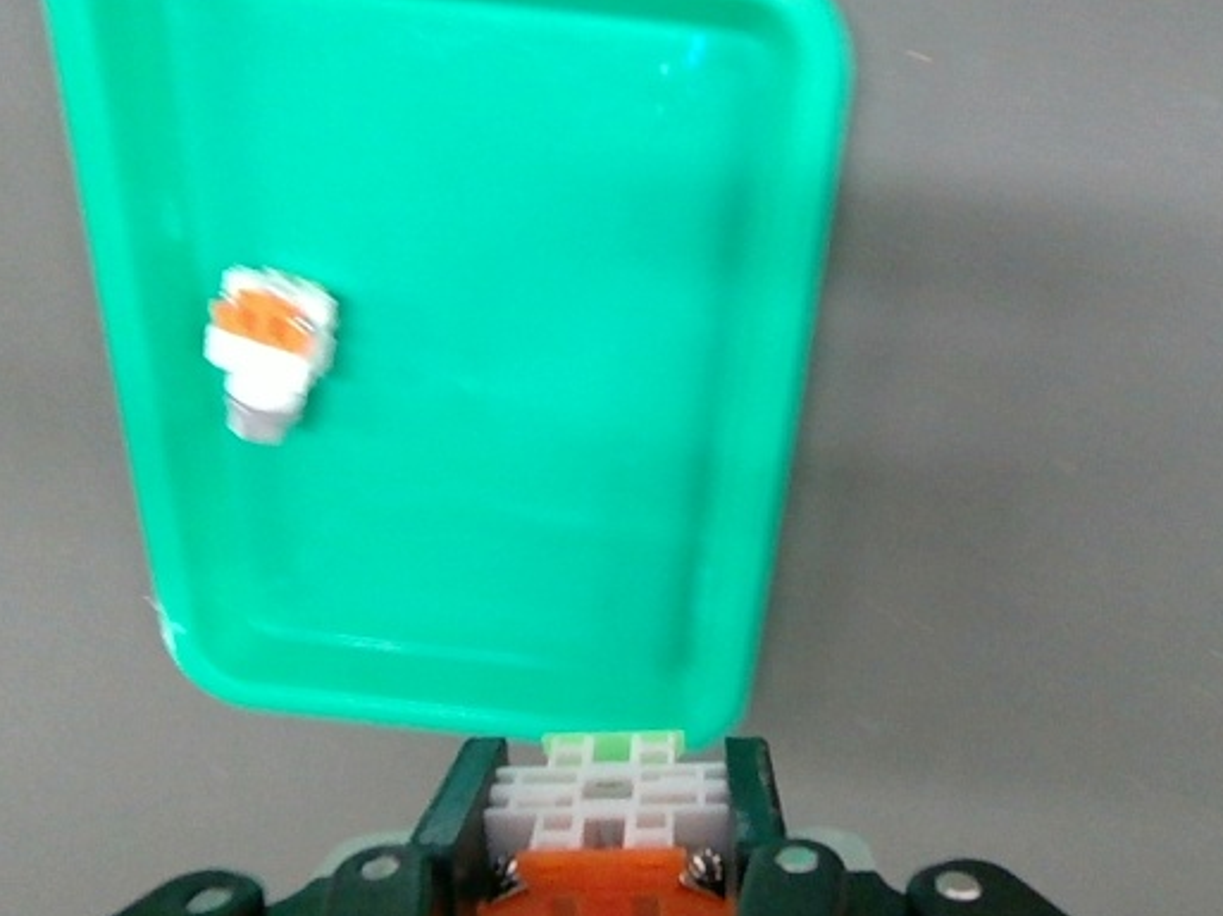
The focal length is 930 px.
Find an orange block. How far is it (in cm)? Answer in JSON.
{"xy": [268, 351], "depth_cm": 35.2}
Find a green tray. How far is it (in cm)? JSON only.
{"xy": [523, 373], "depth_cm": 38.2}
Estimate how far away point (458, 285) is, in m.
0.366
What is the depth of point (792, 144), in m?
0.314
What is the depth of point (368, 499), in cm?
41.3
